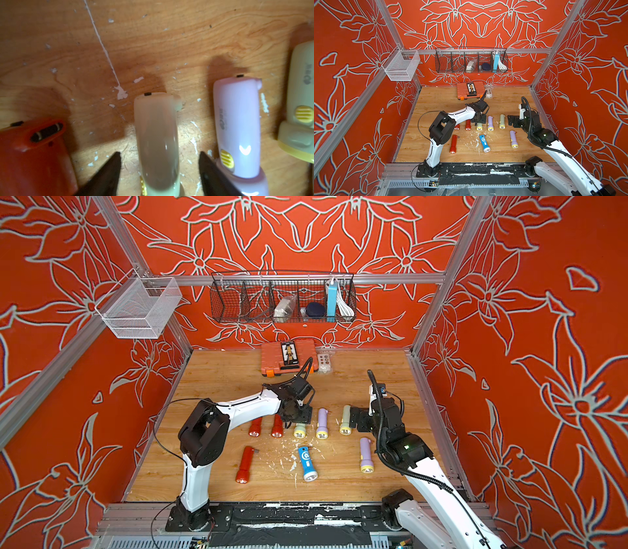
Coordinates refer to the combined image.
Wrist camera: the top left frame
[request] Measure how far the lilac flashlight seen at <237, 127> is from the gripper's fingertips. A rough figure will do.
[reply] 8 cm
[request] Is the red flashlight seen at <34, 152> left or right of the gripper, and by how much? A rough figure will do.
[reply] Left 8 cm
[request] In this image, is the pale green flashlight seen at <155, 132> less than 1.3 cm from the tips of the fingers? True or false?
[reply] False
